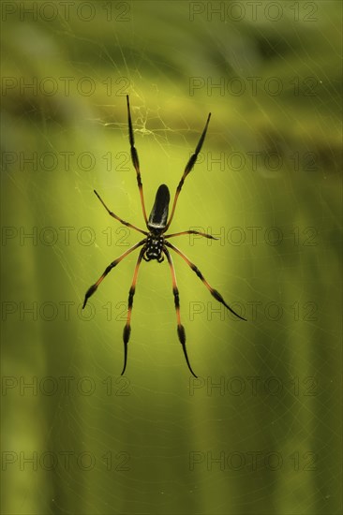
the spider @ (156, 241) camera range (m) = 0.37
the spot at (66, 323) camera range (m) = 0.38
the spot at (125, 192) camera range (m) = 0.37
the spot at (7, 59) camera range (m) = 0.37
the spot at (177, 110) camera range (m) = 0.37
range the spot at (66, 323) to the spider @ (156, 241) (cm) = 5
